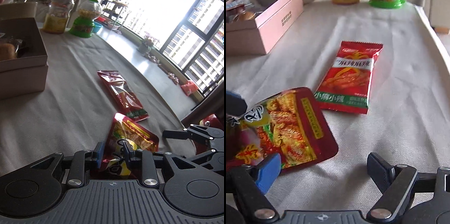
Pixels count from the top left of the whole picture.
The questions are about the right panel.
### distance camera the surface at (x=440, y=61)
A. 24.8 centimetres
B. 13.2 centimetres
A

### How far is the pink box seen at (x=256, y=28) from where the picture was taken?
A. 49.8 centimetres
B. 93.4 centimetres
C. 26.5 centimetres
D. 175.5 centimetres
C

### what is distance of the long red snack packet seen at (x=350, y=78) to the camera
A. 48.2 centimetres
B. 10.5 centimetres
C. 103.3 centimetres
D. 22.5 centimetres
D

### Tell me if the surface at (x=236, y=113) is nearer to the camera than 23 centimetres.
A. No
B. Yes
B

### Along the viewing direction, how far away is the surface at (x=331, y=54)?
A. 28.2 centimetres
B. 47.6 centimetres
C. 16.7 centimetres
A

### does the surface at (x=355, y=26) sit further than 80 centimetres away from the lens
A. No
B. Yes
A

